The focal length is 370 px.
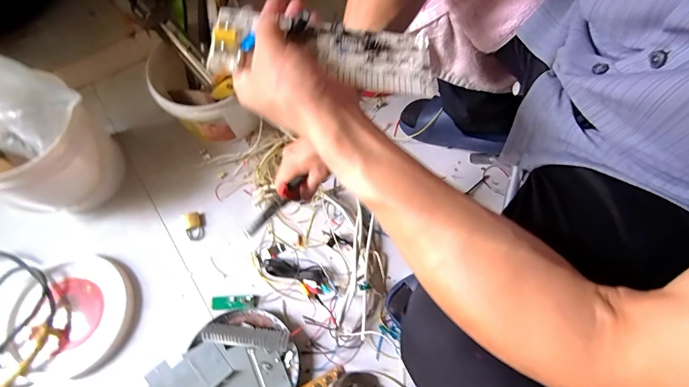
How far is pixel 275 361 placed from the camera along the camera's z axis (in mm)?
658

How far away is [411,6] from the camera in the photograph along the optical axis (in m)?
0.430

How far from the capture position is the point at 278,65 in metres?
0.270

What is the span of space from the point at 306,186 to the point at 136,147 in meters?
0.552

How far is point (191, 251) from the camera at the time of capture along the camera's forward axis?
74.4cm

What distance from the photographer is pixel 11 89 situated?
0.569 metres

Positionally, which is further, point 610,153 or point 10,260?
point 10,260

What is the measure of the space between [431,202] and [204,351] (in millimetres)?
572

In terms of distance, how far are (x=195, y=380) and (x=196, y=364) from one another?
0.025 meters

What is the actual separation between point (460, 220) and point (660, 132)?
0.151 meters

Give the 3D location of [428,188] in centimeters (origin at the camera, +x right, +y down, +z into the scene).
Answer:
(5.9, -0.4, 25.5)

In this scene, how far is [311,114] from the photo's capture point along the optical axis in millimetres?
270

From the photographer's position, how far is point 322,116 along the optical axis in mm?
269

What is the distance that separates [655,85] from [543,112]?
0.223 meters

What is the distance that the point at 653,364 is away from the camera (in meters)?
0.182

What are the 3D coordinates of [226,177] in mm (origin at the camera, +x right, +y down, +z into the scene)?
(-261, -36, 807)

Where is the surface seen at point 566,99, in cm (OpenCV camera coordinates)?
(24.5, -10.4, 40.4)

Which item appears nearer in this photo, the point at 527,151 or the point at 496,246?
the point at 496,246

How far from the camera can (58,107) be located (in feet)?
2.010

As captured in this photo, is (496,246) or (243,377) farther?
(243,377)

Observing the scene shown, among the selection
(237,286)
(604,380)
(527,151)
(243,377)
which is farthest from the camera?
(237,286)

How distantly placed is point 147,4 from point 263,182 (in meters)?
0.416

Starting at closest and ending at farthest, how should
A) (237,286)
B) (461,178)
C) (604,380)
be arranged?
(604,380)
(237,286)
(461,178)
